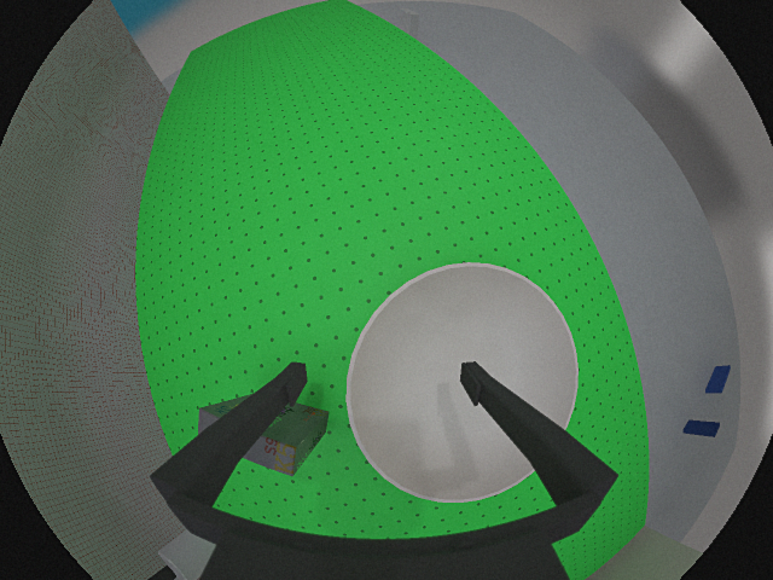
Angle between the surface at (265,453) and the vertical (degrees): 90
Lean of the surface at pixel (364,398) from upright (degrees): 31
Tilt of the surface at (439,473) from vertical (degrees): 38
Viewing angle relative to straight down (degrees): 13
